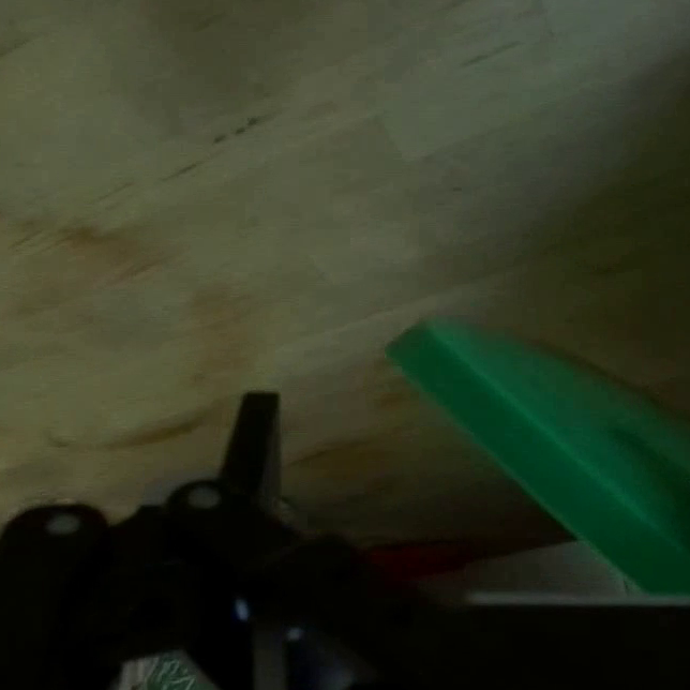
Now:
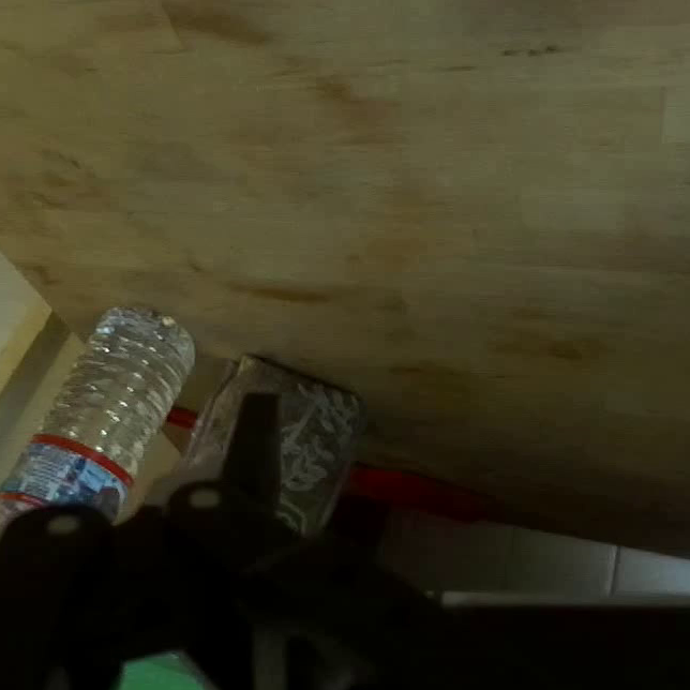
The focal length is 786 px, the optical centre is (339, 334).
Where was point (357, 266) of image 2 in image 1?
[206, 382]
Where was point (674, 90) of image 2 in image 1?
[387, 113]
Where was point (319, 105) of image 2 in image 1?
[78, 253]
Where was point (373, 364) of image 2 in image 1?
[279, 464]
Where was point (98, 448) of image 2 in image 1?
hidden
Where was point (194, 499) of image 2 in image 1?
on the gripper
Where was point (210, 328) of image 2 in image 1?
[109, 492]
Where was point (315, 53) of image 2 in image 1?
[43, 209]
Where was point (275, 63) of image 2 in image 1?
[13, 232]
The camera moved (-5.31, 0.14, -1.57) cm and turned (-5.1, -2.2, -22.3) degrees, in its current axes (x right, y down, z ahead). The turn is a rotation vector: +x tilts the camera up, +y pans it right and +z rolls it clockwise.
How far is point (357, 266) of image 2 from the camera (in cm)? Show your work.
Match in image 1: (206, 382)
Lens distortion: small
With the camera's turn undone = (206, 382) rotated by (5.1, 2.2, 22.3) degrees = (241, 266)
Parallax in x = 241 - 357 = -116 px
Pixels from centre = 241 - 339 = -98 px
Depth = (focal length · move right - pixels from centre · move ahead) / parallax = (786 · (-5.31) - (-98) · (-1.57)) / (-116) = (-4173.66 - 153.86) / (-116) = -4327.52 / (-116) = 37.3 cm
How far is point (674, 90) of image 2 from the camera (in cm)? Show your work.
Match in image 1: (387, 113)
Lens distortion: small
With the camera's turn undone = (387, 113) rotated by (5.1, 2.2, 22.3) degrees = (515, 78)
Parallax in x = 515 - 674 = -159 px
Pixels from centre = 515 - 339 = 176 px
Depth = (focal length · move right - pixels from centre · move ahead) / parallax = (786 · (-5.31) - 176 · (-1.57)) / (-159) = (-4173.66 - (-276.32)) / (-159) = -3897.34 / (-159) = 24.5 cm
